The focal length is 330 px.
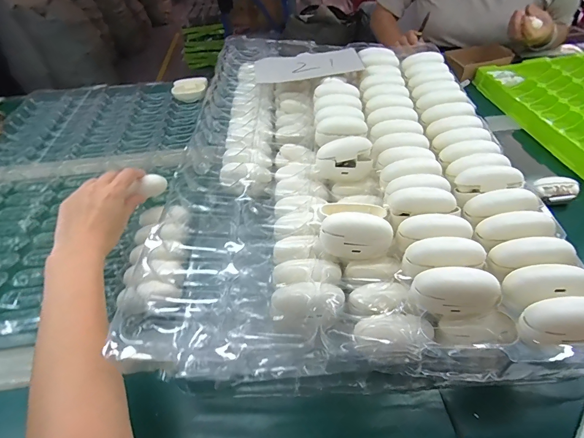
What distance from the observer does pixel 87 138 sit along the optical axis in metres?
0.633

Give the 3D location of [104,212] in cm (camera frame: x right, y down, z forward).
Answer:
(-19.9, -0.8, 36.0)

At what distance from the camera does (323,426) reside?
296mm

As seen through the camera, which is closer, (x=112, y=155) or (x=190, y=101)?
(x=112, y=155)

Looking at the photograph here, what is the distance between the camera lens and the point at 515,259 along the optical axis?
281mm

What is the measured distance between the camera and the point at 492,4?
77.1 cm

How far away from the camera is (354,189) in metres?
0.422

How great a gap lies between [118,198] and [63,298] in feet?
0.417

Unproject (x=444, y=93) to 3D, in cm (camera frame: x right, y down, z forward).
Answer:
(21.6, -17.8, 46.6)

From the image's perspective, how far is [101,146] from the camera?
2.004ft

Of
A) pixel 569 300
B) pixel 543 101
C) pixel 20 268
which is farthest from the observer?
pixel 543 101

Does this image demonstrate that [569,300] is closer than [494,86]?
Yes

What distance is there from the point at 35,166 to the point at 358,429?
63.1cm

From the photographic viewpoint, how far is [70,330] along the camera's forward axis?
262mm

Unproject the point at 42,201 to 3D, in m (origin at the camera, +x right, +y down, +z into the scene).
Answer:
(-0.379, -0.026, 0.515)

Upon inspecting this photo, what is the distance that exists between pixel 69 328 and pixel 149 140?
42.8 centimetres

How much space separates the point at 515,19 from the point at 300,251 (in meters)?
0.715

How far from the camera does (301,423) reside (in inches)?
11.67

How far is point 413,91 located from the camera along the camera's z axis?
19.71 inches

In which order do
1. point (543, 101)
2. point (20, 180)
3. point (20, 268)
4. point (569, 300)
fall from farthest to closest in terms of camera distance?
point (543, 101) > point (20, 180) > point (20, 268) > point (569, 300)

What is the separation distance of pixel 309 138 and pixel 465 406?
377 millimetres

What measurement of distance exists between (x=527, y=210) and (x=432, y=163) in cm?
10.6

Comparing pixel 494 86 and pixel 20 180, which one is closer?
pixel 20 180
